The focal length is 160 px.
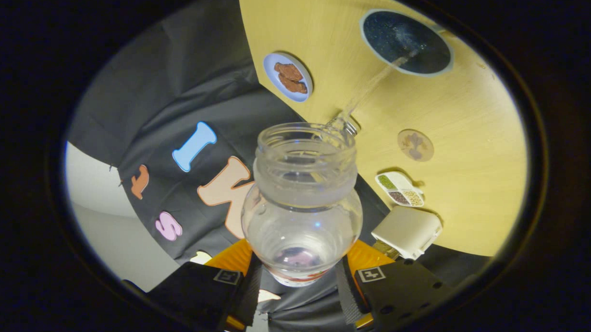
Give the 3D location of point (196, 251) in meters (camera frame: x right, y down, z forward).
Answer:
(-0.601, 0.578, 0.665)

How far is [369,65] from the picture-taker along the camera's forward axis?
20.6cm

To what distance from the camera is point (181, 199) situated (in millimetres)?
702

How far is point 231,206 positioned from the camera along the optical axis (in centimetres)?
69.7

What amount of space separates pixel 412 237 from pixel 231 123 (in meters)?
0.903

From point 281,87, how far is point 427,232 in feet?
2.291

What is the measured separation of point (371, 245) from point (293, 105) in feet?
2.954

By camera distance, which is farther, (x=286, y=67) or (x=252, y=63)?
(x=252, y=63)

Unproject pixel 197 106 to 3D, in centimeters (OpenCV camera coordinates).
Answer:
(-56.9, -40.1, 71.9)

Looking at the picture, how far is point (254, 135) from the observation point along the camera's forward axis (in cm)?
72.5

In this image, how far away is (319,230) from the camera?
0.250 feet

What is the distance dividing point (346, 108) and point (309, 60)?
0.180 metres

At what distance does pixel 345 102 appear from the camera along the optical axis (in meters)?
0.367

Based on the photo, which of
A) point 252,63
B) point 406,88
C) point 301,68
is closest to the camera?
point 406,88

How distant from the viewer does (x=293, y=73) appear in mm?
380

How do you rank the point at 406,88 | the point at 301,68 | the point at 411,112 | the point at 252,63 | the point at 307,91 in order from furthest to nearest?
the point at 252,63 > the point at 307,91 > the point at 301,68 > the point at 411,112 > the point at 406,88

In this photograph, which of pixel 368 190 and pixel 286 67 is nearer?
pixel 286 67

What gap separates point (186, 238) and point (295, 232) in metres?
1.000

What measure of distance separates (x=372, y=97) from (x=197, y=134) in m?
0.824

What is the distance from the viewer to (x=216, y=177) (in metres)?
0.708

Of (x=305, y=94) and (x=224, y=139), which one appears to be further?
(x=224, y=139)

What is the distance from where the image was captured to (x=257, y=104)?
725 mm

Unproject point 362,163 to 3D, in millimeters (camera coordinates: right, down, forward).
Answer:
(248, -13, 552)
